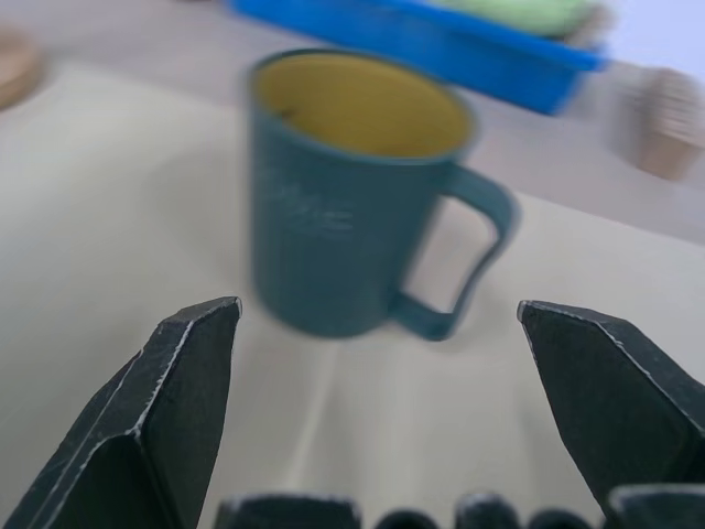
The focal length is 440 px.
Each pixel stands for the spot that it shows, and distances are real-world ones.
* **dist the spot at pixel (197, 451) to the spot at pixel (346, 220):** 80mm
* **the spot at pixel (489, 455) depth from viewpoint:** 159mm
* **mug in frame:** yep
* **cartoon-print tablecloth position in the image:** not in view
